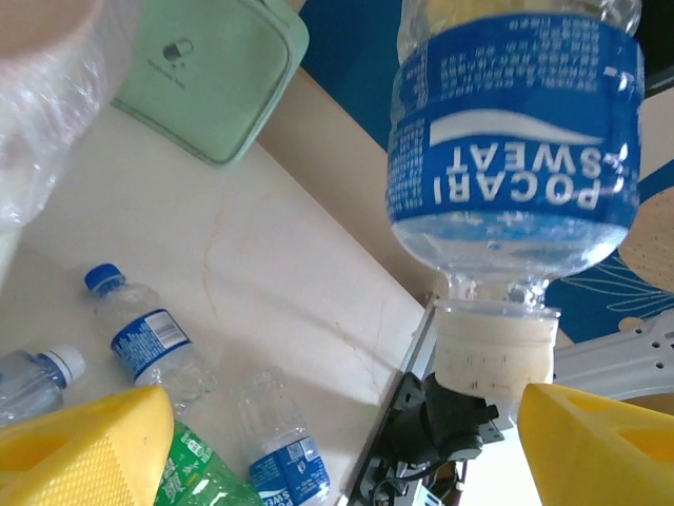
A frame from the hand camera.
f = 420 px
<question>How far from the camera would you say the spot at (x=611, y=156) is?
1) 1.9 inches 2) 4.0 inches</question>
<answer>2) 4.0 inches</answer>
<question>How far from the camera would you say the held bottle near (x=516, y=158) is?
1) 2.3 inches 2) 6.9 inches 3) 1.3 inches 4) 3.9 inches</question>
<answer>4) 3.9 inches</answer>
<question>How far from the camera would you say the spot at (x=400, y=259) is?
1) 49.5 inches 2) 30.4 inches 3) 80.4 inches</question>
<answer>2) 30.4 inches</answer>
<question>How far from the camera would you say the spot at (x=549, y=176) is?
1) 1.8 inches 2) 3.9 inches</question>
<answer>2) 3.9 inches</answer>
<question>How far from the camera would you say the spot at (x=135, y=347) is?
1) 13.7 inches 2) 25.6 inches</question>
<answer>1) 13.7 inches</answer>
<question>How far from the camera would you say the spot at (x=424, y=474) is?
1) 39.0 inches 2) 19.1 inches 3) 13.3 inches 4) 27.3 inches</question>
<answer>2) 19.1 inches</answer>
